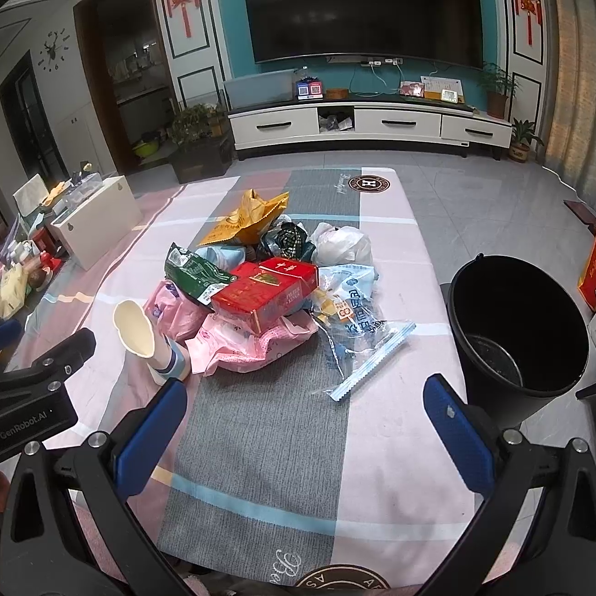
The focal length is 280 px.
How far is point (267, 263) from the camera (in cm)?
28.5
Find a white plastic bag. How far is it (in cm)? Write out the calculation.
Pixel: (345, 245)
Endpoints: (314, 244), (370, 243)
Size in pixels = √((370 − 314)² + (244 − 243)²) = 56 px
Actual size ≈ 6.5 cm
Depth = focal length × actual size / size in pixels = 280 × 6.5 / 56 = 32.5 cm
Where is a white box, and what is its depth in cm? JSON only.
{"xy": [98, 224], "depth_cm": 44.4}
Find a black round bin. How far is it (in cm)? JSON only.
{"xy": [518, 329], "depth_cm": 37.6}
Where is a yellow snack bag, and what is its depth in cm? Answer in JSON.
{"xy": [243, 226], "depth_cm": 36.9}
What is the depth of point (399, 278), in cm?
34.2
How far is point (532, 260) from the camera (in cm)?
91.0
